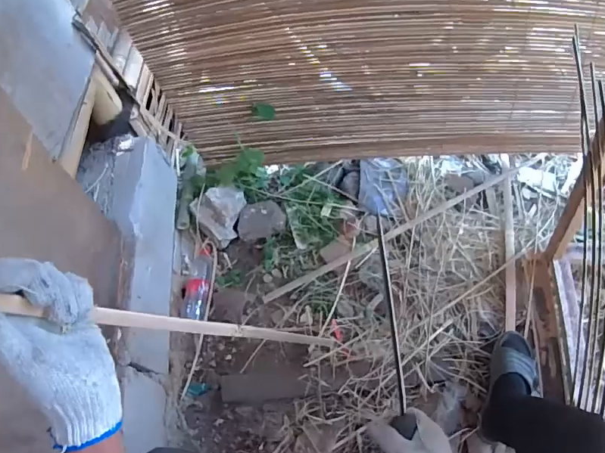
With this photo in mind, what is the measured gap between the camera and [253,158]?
1235 millimetres

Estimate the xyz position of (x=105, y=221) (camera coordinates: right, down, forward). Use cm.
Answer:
(-41.3, -1.9, 92.2)

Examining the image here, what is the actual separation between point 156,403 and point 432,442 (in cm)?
64.4

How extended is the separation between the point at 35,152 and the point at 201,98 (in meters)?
0.80

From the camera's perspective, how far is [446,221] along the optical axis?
3.972ft

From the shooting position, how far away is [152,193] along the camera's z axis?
111.5cm

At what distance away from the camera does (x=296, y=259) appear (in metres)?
1.19

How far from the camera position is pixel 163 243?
112.2 centimetres

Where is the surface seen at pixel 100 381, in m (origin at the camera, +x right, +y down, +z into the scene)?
(-0.142, 0.106, 0.292)

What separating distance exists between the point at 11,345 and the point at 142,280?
2.487ft

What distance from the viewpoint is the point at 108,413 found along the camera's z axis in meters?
0.29

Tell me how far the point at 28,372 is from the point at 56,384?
20 mm

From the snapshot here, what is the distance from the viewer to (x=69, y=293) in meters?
0.30

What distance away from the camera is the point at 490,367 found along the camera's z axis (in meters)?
0.98

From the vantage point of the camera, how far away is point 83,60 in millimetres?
914

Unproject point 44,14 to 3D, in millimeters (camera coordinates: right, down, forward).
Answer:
(-514, -460, 780)

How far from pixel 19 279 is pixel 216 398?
86.7cm

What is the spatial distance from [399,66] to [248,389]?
1.12 m
